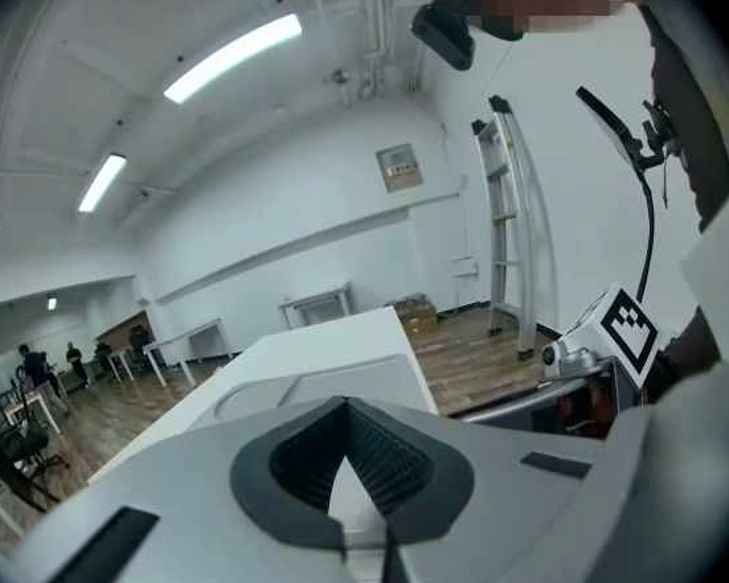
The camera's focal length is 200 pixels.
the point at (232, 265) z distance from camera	258.9 centimetres
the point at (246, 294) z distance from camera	269.9 centimetres
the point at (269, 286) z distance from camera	267.0 centimetres
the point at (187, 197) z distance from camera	234.9 centimetres
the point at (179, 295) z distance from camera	274.3 centimetres
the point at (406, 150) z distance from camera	224.4 centimetres
